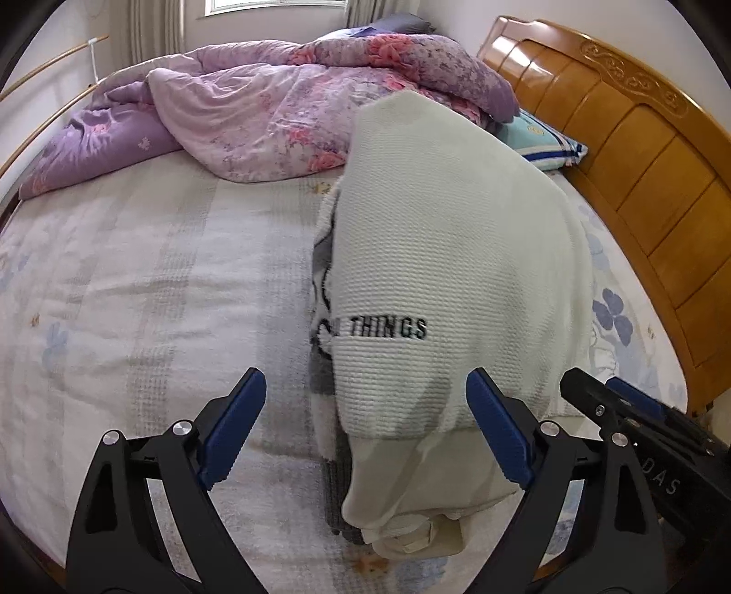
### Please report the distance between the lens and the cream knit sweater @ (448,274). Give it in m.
I'd estimate 0.137 m.

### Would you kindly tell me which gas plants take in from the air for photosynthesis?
Plants take in carbon dioxide for photosynthesis.

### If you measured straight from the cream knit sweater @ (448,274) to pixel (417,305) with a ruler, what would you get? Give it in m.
Somewhere around 0.023 m.

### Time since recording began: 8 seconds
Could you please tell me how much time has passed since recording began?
8 seconds have passed since recording began.

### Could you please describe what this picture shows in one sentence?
A black and blue gripper is held over a bed with a wooden headboard, where folded cream and grey knit clothes lie near a crumpled purple and pink floral quilt.

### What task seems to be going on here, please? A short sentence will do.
The gripper seems to be handling or tidying folded clothes.

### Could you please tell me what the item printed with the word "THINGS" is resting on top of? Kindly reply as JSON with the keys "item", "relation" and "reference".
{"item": "cream knit garment", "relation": "on", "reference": "bed"}

